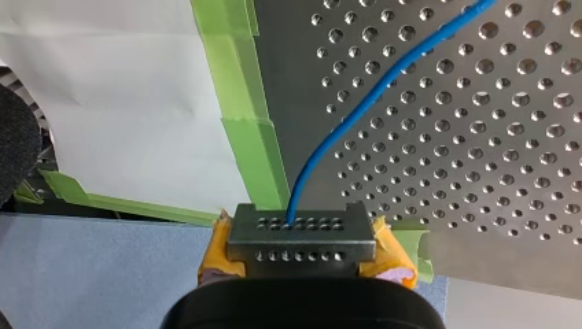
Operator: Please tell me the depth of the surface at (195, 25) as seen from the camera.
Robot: I'd say 273 millimetres.
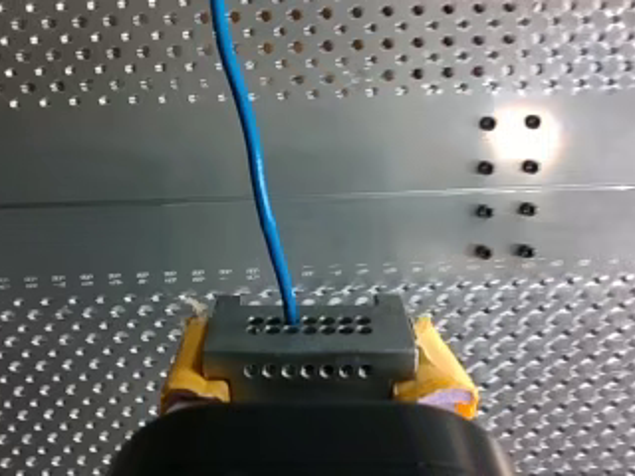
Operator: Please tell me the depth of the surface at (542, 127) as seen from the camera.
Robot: I'd say 418 millimetres.
